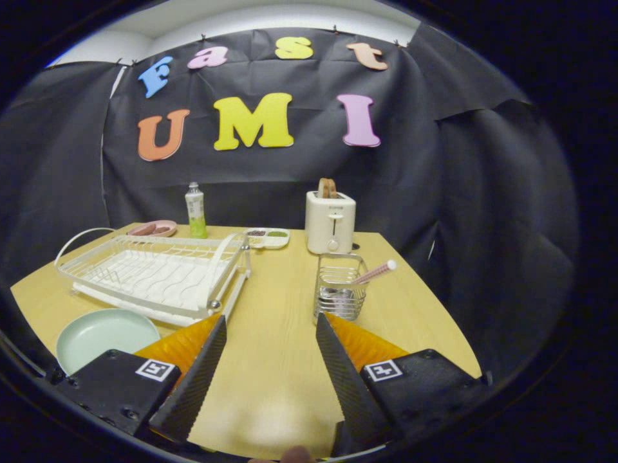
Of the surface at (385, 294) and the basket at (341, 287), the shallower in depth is the basket at (341, 287).
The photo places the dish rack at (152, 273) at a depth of 33.9 cm.
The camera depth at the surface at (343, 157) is 80.0 cm.
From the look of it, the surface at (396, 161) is 81.2 cm from the camera.
